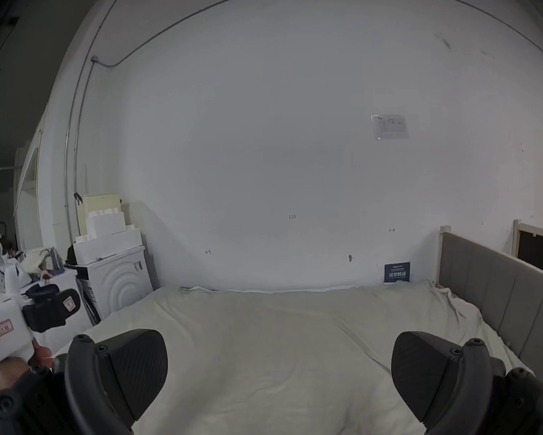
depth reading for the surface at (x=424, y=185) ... 39 inches.
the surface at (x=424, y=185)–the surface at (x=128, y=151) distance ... 95 inches.
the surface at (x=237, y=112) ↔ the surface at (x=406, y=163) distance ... 44 inches.
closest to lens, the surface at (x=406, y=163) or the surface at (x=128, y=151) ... The surface at (x=406, y=163).
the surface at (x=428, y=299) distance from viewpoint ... 29 inches.
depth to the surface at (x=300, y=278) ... 49 inches.
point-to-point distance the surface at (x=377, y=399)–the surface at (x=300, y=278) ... 36 inches.
